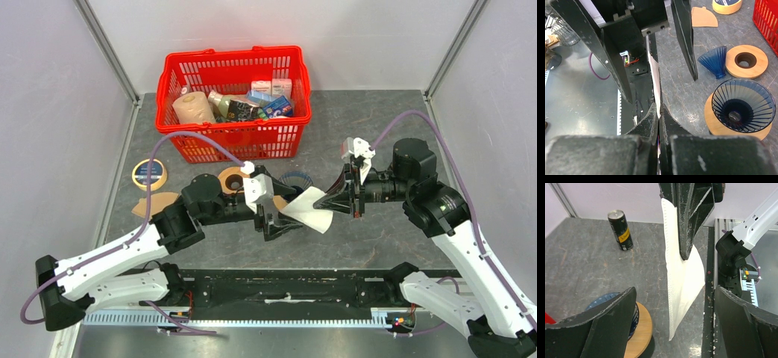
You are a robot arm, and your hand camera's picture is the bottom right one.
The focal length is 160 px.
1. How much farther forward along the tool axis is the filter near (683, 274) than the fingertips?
Depth-wise, along the approach, the filter near (683, 274) lies in front of the fingers by 1.8 centimeters.
